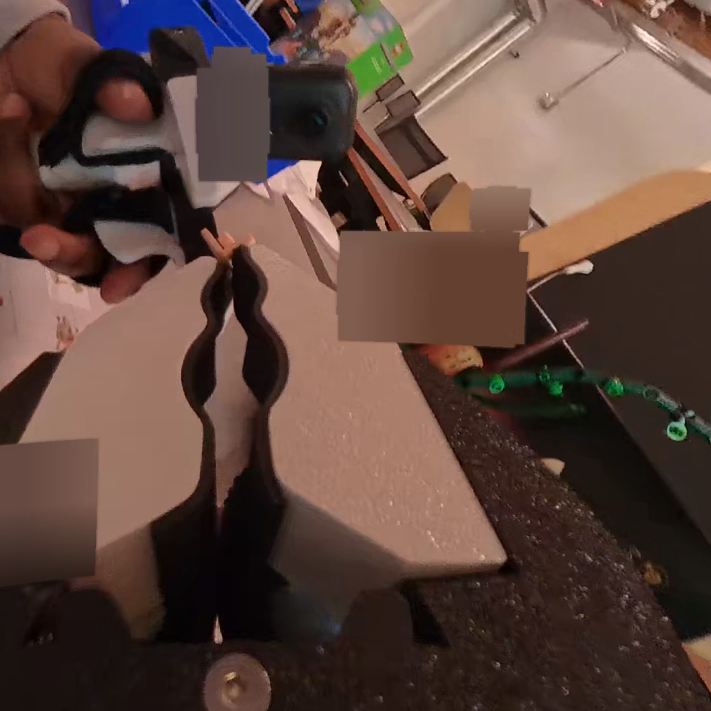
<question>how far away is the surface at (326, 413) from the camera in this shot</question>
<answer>around 8 cm</answer>
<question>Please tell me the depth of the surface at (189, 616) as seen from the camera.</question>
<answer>around 20 cm</answer>
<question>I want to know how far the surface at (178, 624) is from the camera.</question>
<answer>around 20 cm</answer>
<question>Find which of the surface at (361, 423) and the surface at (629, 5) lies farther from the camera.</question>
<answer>the surface at (629, 5)</answer>
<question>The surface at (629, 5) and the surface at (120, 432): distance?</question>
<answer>around 572 cm</answer>
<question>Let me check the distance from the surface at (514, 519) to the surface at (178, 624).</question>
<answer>around 17 cm</answer>
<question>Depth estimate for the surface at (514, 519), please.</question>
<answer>around 8 cm</answer>
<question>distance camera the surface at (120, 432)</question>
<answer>around 8 cm</answer>
